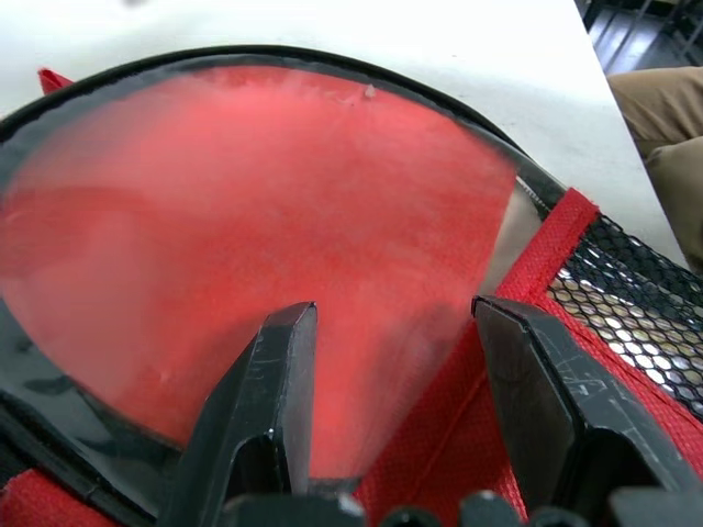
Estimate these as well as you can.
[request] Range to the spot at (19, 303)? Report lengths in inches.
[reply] The depth is 4.0 inches.
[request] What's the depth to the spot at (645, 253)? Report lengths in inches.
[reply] The depth is 5.3 inches.
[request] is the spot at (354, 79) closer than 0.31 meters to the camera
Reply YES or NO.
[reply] YES.
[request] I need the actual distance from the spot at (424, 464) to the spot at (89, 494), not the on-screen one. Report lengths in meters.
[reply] My estimate is 0.064 meters.
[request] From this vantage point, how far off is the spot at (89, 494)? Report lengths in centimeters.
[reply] Estimated at 7.7 centimeters.
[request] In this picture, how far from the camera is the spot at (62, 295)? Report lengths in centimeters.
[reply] Looks like 10.6 centimeters.
